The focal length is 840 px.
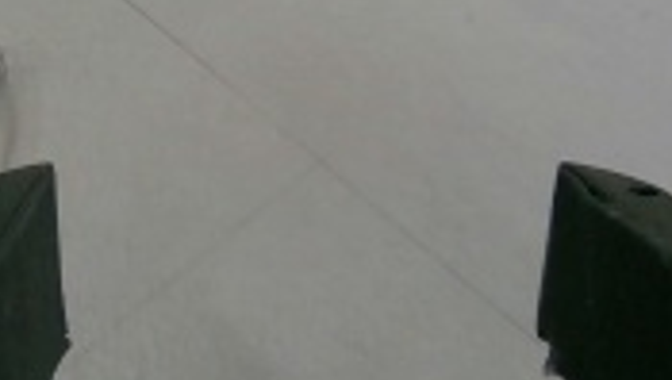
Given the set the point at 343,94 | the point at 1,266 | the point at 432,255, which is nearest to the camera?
the point at 1,266

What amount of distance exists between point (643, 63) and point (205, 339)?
130mm

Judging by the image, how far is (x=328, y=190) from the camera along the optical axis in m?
0.182

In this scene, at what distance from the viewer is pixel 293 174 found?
0.183m

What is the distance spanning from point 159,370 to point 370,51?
95mm

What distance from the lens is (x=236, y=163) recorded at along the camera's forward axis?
0.183 meters

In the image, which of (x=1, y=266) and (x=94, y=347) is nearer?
(x=1, y=266)

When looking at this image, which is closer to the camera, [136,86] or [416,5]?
[136,86]

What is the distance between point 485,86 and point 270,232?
0.219 ft

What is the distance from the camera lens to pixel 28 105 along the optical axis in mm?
183

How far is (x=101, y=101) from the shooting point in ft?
0.613

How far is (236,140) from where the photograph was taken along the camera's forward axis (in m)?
0.186

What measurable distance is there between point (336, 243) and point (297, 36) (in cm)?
5.9

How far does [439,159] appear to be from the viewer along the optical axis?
0.191 m

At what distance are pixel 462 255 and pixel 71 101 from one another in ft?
0.305

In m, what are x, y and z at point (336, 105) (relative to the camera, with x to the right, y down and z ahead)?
(-0.001, -0.020, 0.195)

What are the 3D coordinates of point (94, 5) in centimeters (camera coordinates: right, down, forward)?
(-6.1, -4.6, 20.3)

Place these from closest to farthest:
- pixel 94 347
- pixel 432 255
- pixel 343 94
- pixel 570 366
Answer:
pixel 570 366 → pixel 94 347 → pixel 432 255 → pixel 343 94

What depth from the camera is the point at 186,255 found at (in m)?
0.168

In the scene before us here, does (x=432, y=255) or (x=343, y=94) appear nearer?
(x=432, y=255)

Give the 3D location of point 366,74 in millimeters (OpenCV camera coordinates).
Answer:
(7, -28, 202)

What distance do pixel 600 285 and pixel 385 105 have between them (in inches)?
4.33

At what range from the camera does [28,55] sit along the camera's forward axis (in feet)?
0.627
